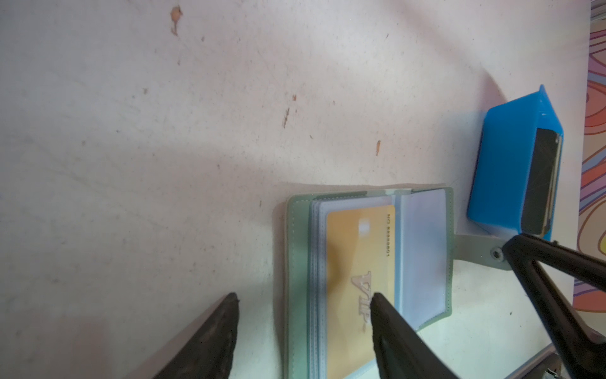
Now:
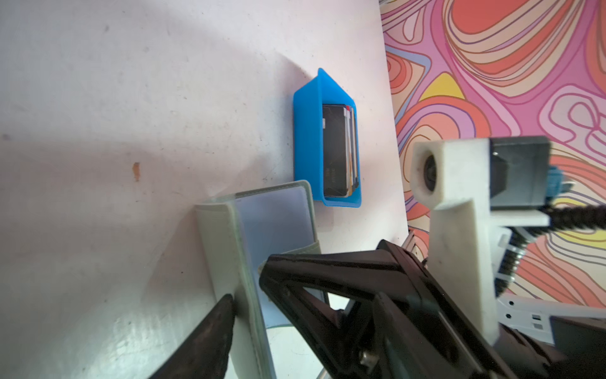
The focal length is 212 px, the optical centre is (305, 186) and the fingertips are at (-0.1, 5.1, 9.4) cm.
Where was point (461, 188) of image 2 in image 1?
out of view
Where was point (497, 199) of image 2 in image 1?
out of view
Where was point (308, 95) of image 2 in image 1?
[514, 113]
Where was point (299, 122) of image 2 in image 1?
[492, 139]
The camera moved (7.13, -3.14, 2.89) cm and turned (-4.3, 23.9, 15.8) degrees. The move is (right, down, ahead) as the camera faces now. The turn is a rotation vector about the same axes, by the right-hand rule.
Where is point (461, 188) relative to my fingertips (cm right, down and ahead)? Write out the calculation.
In image 1: out of view, so can't triangulate
Depth ≈ 9.1 cm
Right of the camera = (x - centre x) · depth / focal length = (461 - 305) · 9.1 / 212 = 6.7 cm
Down from the camera = (y - centre y) · depth / focal length = (188 - 186) · 9.1 / 212 = 0.1 cm
Offset = (right, down, depth) - fingertips = (6.7, 0.1, 9.1) - (-0.1, 5.1, 9.4) = (6.8, -5.0, -0.3) cm
Would the fingertips close on that exact spot? no
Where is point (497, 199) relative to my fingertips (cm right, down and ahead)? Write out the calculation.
In image 1: out of view, so can't triangulate
Depth ≈ 9.0 cm
Right of the camera = (x - centre x) · depth / focal length = (497 - 305) · 9.0 / 212 = 8.2 cm
Down from the camera = (y - centre y) · depth / focal length = (199 - 186) · 9.0 / 212 = 0.6 cm
Offset = (right, down, depth) - fingertips = (8.2, 0.6, 9.0) - (-0.1, 5.1, 9.4) = (8.3, -4.5, -0.4) cm
Would the fingertips close on that exact spot? no
